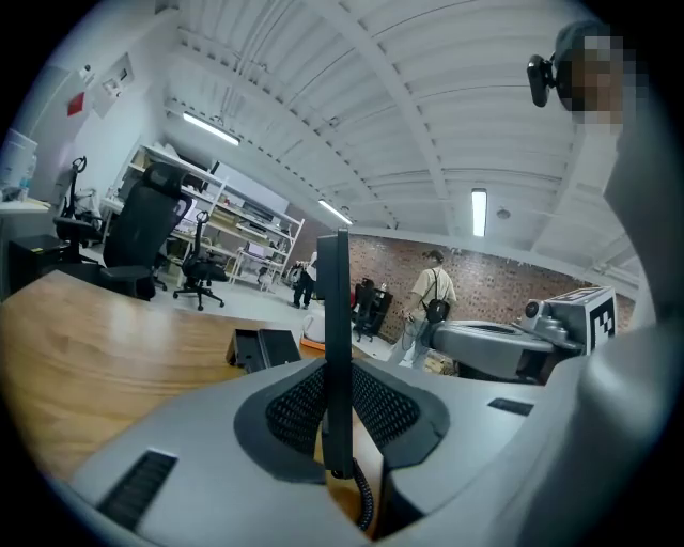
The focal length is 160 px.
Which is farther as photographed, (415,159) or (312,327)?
(415,159)

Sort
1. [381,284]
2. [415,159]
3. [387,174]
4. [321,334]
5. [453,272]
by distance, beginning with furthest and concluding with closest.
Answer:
[381,284] → [453,272] → [387,174] → [415,159] → [321,334]

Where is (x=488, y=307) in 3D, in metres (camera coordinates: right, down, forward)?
(2.681, 0.684, 2.334)

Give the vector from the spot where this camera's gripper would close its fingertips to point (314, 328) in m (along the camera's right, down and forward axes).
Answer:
(-0.102, 0.140, 0.400)

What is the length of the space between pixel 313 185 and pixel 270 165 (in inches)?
41.57

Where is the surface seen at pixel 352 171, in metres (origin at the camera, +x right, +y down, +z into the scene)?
(0.157, -1.751, 2.591)

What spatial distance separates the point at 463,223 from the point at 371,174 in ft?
6.663

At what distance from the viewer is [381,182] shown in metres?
2.637

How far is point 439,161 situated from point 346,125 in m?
1.315

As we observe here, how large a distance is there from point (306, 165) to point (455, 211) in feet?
9.701

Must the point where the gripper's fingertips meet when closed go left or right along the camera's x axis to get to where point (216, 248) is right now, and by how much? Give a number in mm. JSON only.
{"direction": "left", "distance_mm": 2335}

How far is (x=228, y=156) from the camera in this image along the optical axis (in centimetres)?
249.3

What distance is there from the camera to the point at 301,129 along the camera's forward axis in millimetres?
1888

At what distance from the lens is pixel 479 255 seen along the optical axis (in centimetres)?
262.0

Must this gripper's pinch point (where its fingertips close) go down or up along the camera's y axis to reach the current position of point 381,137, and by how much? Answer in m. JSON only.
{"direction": "up", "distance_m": 1.789}

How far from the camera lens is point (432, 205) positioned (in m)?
2.648

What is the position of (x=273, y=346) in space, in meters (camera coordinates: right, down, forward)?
(-0.127, 0.139, 0.263)

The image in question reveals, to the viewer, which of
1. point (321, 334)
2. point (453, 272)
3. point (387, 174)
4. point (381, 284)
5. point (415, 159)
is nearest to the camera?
point (321, 334)

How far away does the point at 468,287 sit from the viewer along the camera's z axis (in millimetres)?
2628

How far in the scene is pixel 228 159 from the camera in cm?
251.8

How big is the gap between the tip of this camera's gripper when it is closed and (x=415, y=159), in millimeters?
2578

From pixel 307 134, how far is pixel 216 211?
206.2 cm

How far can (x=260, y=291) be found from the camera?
10.699 ft

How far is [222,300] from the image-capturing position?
1.882m

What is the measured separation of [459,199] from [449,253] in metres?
1.194

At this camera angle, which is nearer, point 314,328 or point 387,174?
point 314,328
